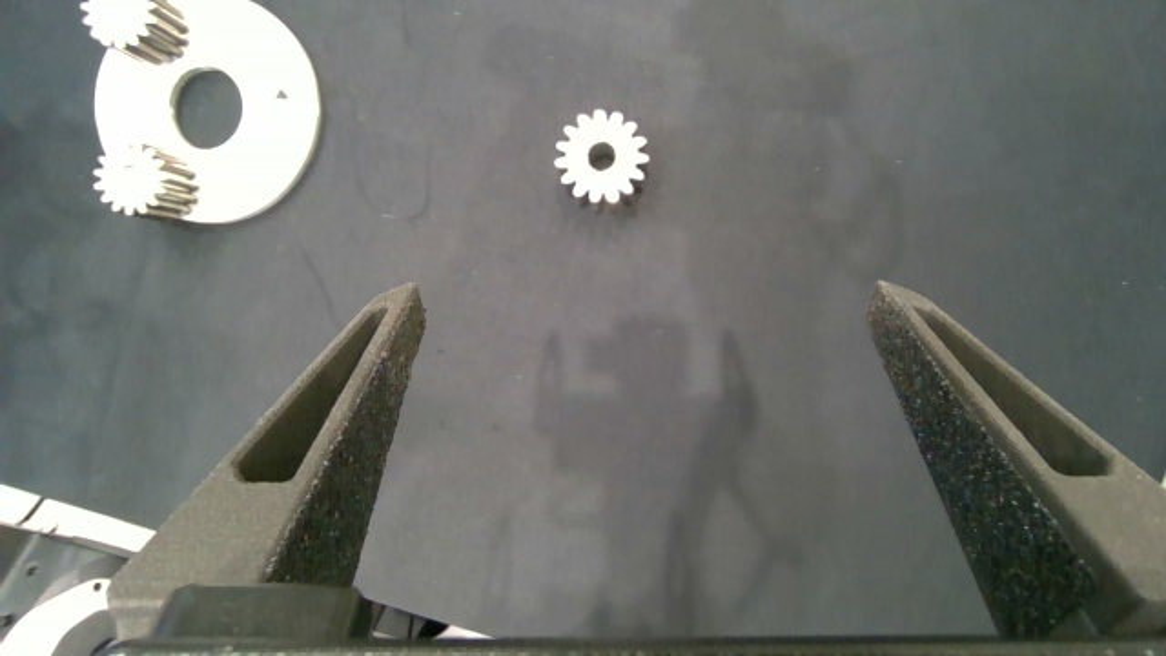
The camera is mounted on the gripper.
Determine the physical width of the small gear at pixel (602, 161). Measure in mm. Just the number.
44
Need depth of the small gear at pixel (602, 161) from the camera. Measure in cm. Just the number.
34.0
